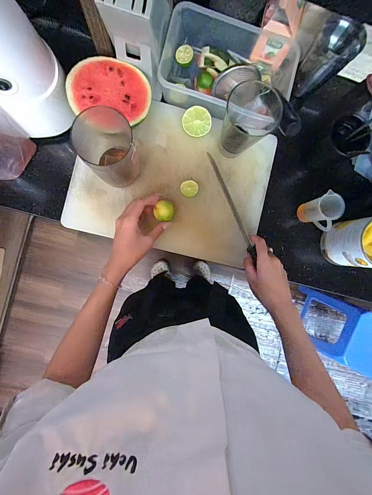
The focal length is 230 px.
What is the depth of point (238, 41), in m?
0.438
